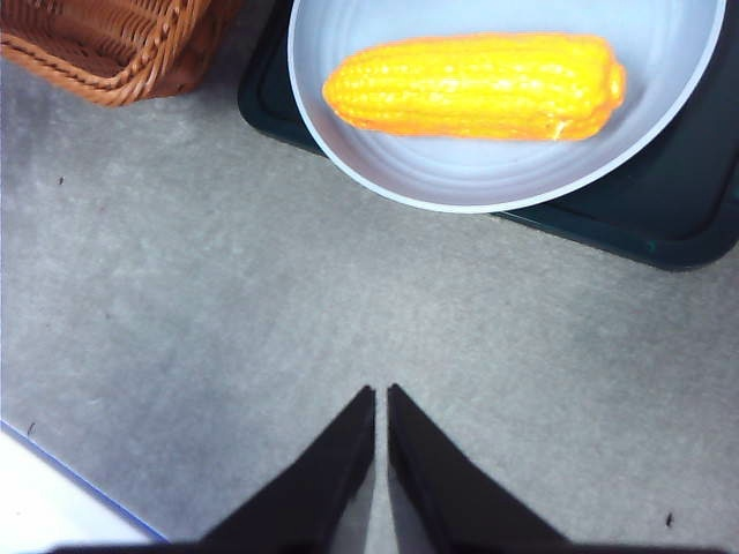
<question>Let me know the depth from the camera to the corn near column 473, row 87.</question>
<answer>21.9 centimetres</answer>
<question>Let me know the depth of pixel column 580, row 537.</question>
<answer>22.2 centimetres</answer>
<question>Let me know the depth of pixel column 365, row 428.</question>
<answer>9.7 centimetres</answer>
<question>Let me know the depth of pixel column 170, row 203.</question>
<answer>31.6 centimetres</answer>
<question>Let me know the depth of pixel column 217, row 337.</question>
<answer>29.0 centimetres</answer>
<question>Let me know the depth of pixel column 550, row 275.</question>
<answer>24.4 centimetres</answer>
